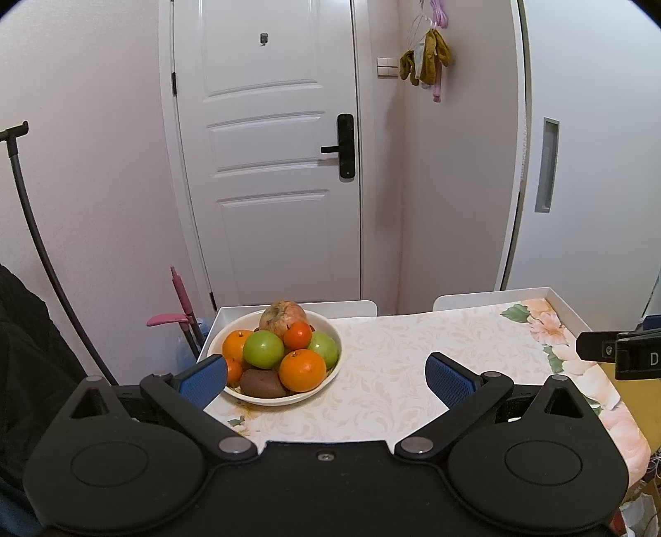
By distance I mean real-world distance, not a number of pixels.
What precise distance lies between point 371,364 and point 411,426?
0.12m

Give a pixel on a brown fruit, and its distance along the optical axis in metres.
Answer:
(262,383), 0.362 metres

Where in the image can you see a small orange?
(233, 370)

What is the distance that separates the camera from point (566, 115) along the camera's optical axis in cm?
40.6

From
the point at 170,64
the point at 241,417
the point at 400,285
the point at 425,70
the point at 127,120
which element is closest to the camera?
the point at 241,417

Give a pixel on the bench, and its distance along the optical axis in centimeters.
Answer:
(414, 372), 41.9 centimeters

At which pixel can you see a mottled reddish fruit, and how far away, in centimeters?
(283, 315), 41.4 centimeters

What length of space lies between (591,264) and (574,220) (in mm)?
170

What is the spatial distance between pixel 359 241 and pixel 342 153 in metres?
0.41

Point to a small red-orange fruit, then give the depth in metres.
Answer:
(298, 336), 0.383 metres

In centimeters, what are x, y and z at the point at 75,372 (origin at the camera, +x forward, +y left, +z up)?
(45.2, 51.0, -17.6)

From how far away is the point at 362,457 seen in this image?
58 millimetres

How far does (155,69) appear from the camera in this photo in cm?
89.6

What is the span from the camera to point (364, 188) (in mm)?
1264

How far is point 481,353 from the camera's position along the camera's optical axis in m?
0.44

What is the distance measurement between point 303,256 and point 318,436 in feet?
3.71

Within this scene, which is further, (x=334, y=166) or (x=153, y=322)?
(x=334, y=166)

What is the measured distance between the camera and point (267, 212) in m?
1.31

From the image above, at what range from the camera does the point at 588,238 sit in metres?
0.55

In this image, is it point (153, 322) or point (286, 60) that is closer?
point (153, 322)

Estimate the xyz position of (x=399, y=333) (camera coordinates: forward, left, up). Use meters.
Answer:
(0.493, -0.120, -0.078)

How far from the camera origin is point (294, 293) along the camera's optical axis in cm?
151.9

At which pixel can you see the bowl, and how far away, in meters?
(284, 398), 0.349 meters
